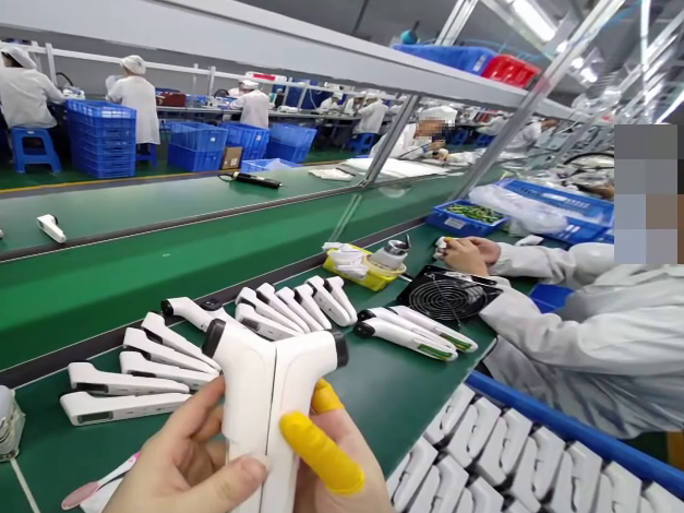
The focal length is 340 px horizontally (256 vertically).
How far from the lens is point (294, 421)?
0.166 meters

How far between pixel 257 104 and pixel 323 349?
4.682m

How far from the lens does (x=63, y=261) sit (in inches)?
21.34

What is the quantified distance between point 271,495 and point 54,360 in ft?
1.150

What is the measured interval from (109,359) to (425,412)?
1.410ft

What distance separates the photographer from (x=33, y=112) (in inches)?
82.91

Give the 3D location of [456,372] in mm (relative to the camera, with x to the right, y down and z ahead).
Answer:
(164, 240, 623)

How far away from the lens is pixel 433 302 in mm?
734

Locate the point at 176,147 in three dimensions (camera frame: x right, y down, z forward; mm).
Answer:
(-1741, -1628, 3472)

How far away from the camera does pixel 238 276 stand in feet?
2.138

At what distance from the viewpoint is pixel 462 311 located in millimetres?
749

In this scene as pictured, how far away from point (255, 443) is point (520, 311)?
0.705 m

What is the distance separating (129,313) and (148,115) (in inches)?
134.45

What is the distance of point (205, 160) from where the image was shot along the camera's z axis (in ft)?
12.044

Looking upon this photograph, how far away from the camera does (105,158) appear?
8.408 ft

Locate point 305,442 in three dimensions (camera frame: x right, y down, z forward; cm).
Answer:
(-1.6, 11.9, 16.6)

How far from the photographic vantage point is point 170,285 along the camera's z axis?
55.6 centimetres
